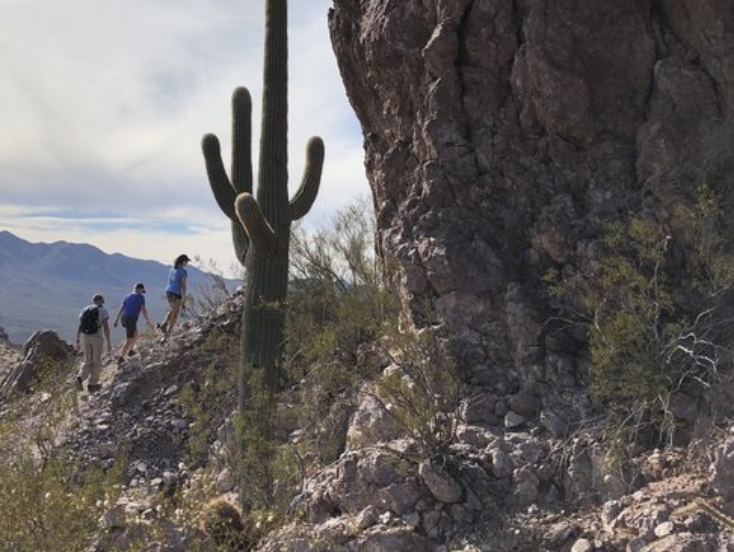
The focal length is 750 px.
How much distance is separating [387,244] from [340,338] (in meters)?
1.34

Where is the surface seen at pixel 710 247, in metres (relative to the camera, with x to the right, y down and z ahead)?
(3.03, -0.27, 7.07)

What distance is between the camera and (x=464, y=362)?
7.88m

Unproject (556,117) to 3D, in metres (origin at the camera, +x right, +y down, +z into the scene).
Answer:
(2.02, -1.72, 8.23)

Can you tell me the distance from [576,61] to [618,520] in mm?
4717

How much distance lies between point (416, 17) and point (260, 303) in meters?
4.18

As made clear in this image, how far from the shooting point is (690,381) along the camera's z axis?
661cm

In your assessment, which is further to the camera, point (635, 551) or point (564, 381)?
point (564, 381)

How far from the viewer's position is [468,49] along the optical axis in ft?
28.8

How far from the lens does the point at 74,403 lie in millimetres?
12005

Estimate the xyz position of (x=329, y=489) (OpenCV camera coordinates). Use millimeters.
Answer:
(-363, 1970, 7095)

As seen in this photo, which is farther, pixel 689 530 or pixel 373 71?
pixel 373 71

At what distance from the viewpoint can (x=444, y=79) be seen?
29.0 ft

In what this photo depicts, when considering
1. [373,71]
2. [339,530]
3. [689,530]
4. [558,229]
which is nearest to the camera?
[689,530]

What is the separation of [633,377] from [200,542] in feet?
13.4

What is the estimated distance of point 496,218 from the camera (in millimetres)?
8571

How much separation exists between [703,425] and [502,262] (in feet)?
8.81

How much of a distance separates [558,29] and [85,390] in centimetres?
1002

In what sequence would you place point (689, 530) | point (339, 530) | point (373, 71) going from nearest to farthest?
point (689, 530)
point (339, 530)
point (373, 71)

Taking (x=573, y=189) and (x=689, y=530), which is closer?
(x=689, y=530)

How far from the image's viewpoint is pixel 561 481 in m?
6.63

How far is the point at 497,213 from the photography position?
338 inches

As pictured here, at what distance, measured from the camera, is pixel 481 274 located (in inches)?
322
